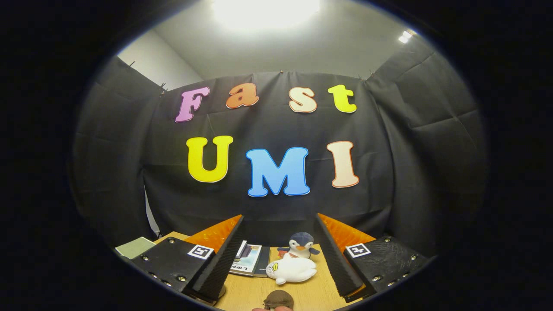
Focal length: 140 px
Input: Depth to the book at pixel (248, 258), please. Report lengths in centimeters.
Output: 46.4 cm
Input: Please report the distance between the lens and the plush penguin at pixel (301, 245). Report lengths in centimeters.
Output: 45.2 cm
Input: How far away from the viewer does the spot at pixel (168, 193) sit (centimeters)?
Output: 77.1 cm
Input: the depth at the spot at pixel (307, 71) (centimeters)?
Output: 96.7 cm
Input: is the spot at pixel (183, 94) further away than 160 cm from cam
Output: no
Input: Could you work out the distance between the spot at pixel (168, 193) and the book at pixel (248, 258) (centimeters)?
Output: 78.3 cm
